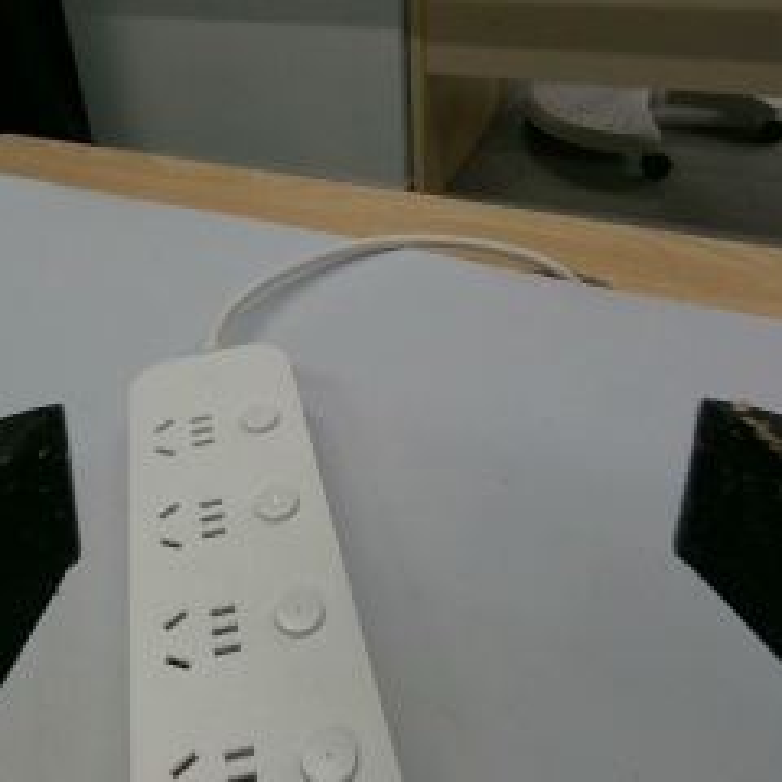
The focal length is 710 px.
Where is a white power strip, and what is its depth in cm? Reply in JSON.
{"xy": [249, 571], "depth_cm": 22.1}
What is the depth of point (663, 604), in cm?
23.2
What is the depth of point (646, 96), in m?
1.781
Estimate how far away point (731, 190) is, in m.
1.683
